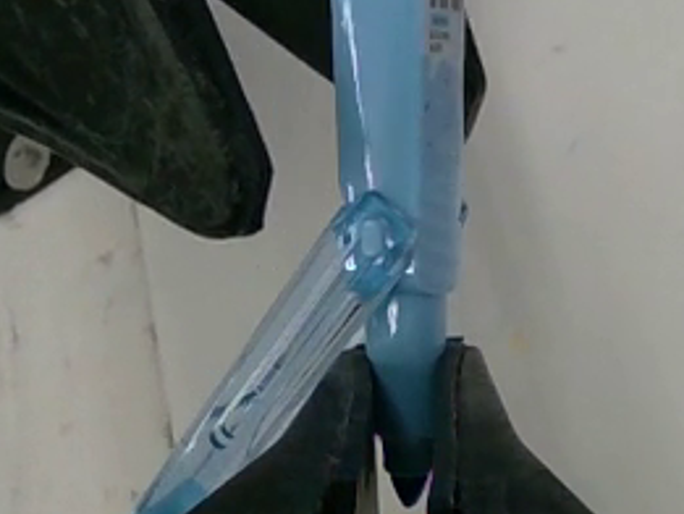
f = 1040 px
the spot at pixel (x=266, y=177) range from camera - 12.7 centimetres
camera depth of the spot at pixel (x=315, y=336) - 13.5 centimetres
the spot at pixel (x=433, y=392) z-depth - 12.9 centimetres
